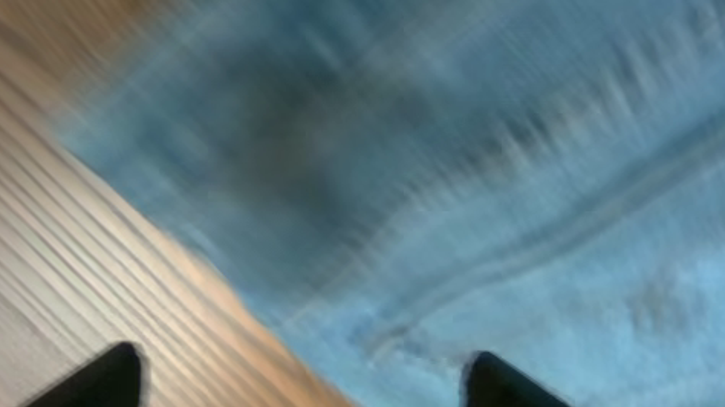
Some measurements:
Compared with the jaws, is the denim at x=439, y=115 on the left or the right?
right
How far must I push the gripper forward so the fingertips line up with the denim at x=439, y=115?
about 4.5 in
